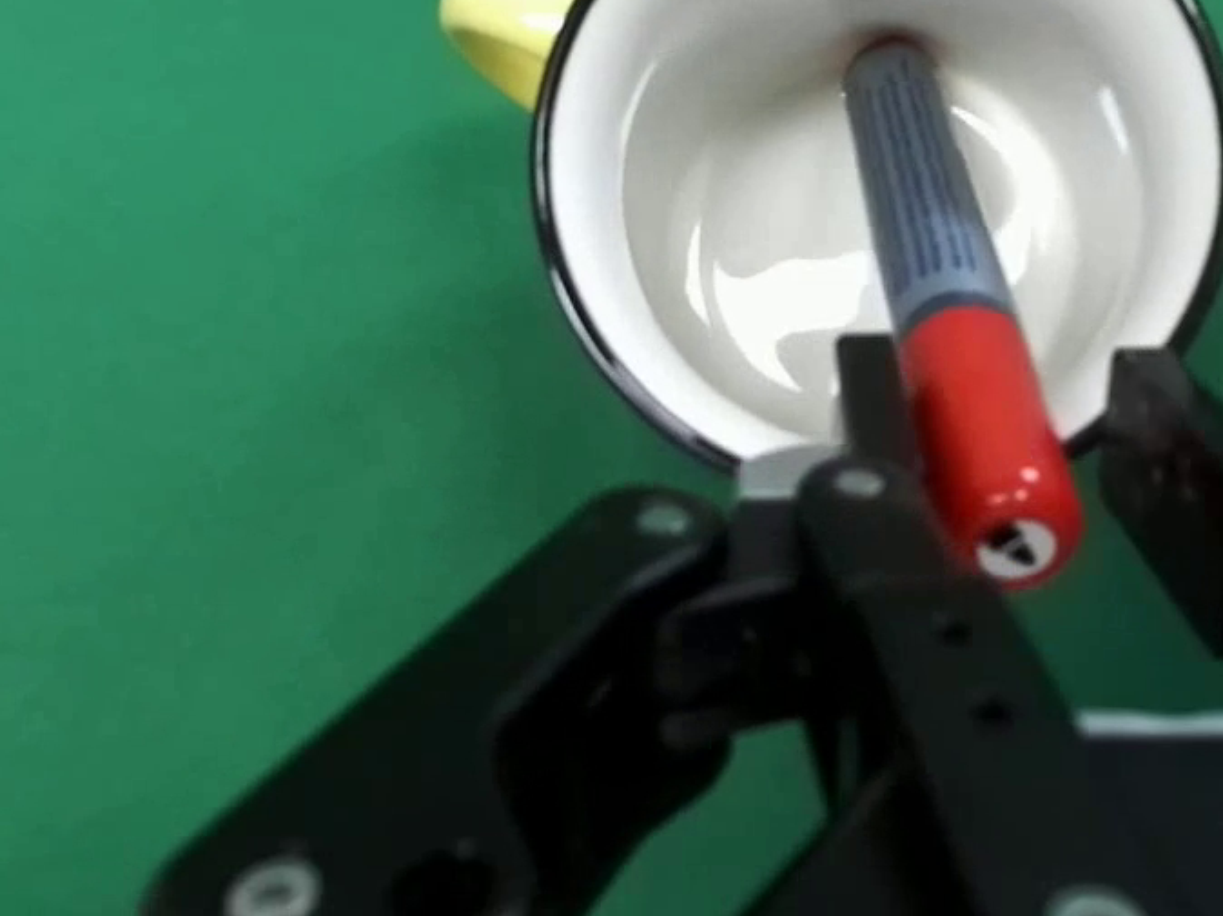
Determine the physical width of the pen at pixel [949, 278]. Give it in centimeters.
About 1.6 centimeters.

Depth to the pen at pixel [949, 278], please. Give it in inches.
About 6.8 inches.

